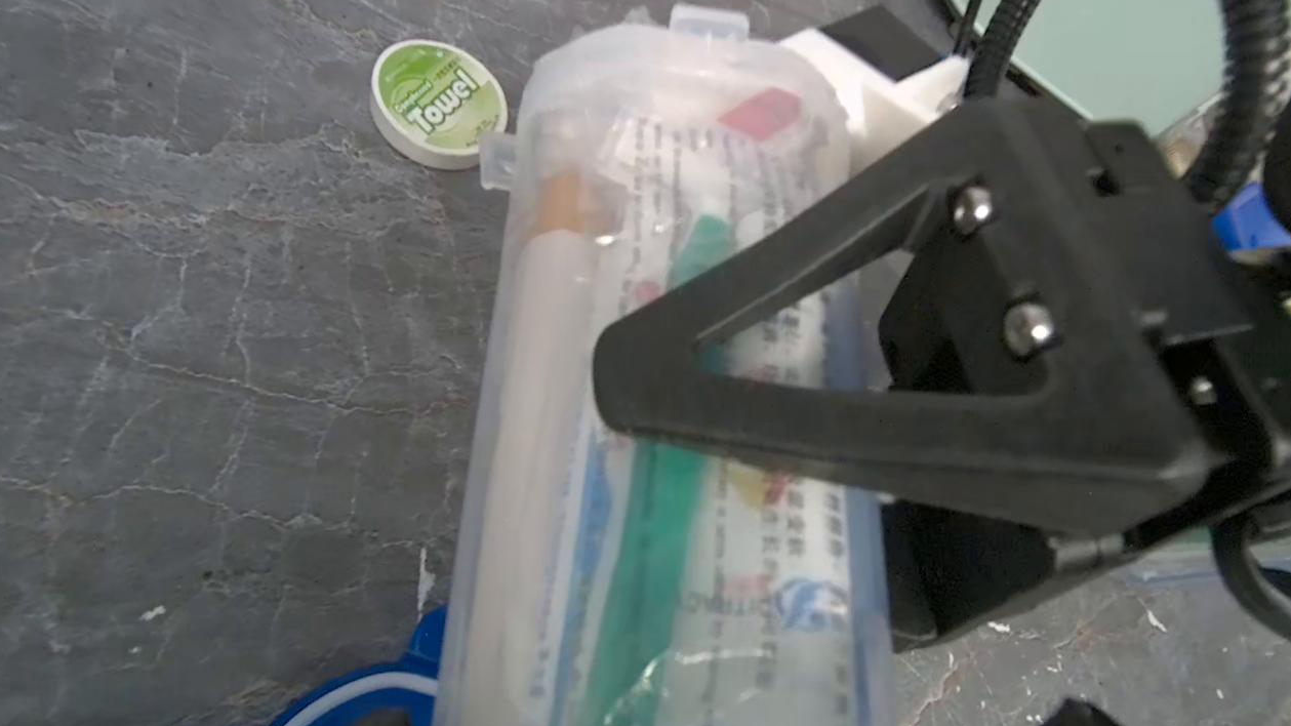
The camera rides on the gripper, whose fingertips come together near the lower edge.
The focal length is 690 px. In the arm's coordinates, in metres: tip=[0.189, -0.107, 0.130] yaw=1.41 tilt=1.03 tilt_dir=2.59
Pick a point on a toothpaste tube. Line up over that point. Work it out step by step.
Toothpaste tube: pixel (762, 573)
Going straight down, the gripper lands at: (725, 725)
Offset right in the picture ≈ 0.000 m
Offset up in the picture ≈ 0.018 m
Picture right, in the arm's axes = (cos(yaw), sin(yaw)) = (cos(1.41), sin(1.41)) = (0.160, 0.987)
Picture up, in the arm's axes = (-sin(yaw), cos(yaw)) = (-0.987, 0.160)
Move = offset right · picture right + offset up · picture up = 0.000 · (0.160, 0.987) + 0.018 · (-0.987, 0.160) = (-0.018, 0.003) m
Target = tip + move = (0.189, -0.107) + (-0.018, 0.003) = (0.171, -0.104) m
Length of the move = √((-0.018)² + 0.003²) = 0.018 m
Already lined up (within 0.02 m)? 0.018 < 0.02, so yes
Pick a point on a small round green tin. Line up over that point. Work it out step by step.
Small round green tin: pixel (439, 104)
Going straight down, the gripper lands at: (725, 725)
Offset right in the picture ≈ -0.042 m
Offset up in the picture ≈ 0.181 m
Picture right, in the arm's axes = (cos(yaw), sin(yaw)) = (cos(1.41), sin(1.41)) = (0.160, 0.987)
Picture up, in the arm's axes = (-sin(yaw), cos(yaw)) = (-0.987, 0.160)
Move = offset right · picture right + offset up · picture up = -0.042 · (0.160, 0.987) + 0.181 · (-0.987, 0.160) = (-0.185, -0.012) m
Target = tip + move = (0.189, -0.107) + (-0.185, -0.012) = (0.004, -0.119) m
Length of the move = √((-0.185)² + (-0.012)²) = 0.185 m
Already lined up (within 0.02 m)? 0.185 ≥ 0.02, so no
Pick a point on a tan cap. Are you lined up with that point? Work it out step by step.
Tan cap: pixel (569, 202)
Going straight down, the gripper lands at: (725, 725)
Offset right in the picture ≈ -0.027 m
Offset up in the picture ≈ 0.079 m
Picture right, in the arm's axes = (cos(yaw), sin(yaw)) = (cos(1.41), sin(1.41)) = (0.160, 0.987)
Picture up, in the arm's axes = (-sin(yaw), cos(yaw)) = (-0.987, 0.160)
Move = offset right · picture right + offset up · picture up = -0.027 · (0.160, 0.987) + 0.079 · (-0.987, 0.160) = (-0.082, -0.014) m
Target = tip + move = (0.189, -0.107) + (-0.082, -0.014) = (0.107, -0.121) m
Length of the move = √((-0.082)² + (-0.014)²) = 0.083 m
Lined up (within 0.02 m)? 0.083 ≥ 0.02, so no
